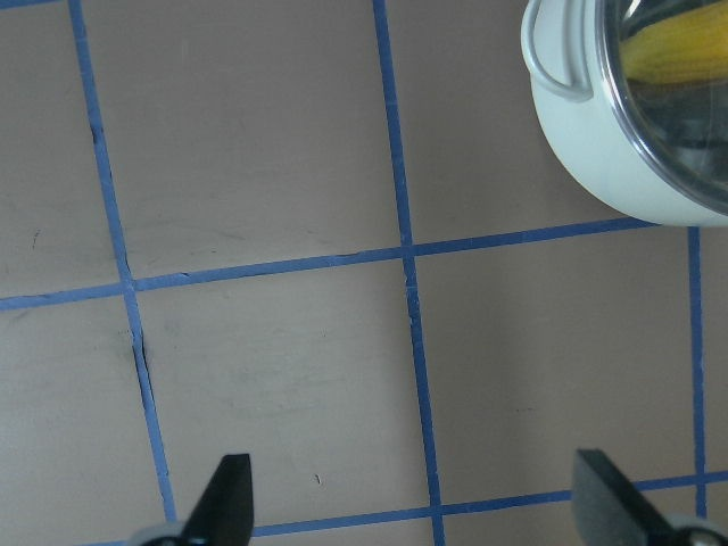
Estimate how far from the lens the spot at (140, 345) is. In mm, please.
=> I'd estimate 456 mm.
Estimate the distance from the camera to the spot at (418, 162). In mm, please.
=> That's 433 mm.
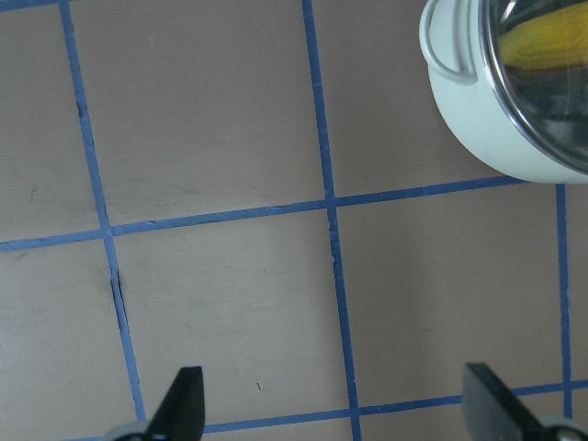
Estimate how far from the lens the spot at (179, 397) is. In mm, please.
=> I'd estimate 124 mm.
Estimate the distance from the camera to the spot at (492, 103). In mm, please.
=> That's 311 mm.
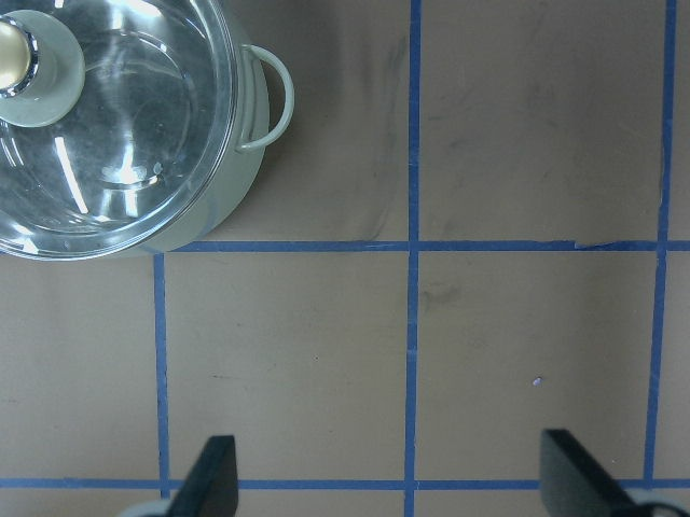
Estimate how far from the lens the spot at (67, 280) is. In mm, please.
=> I'd estimate 478 mm.
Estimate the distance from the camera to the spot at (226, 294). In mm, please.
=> That's 478 mm.
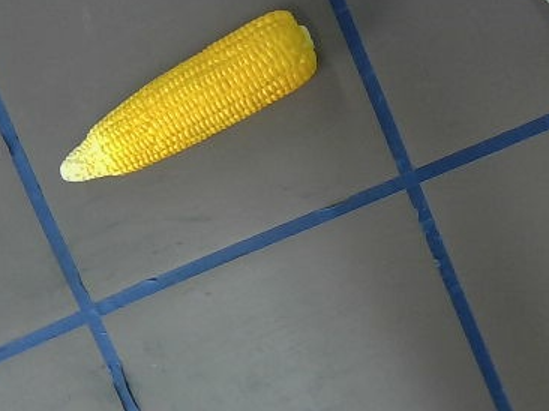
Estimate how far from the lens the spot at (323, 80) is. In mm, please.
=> I'd estimate 467 mm.
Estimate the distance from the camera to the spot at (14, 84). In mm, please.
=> That's 478 mm.
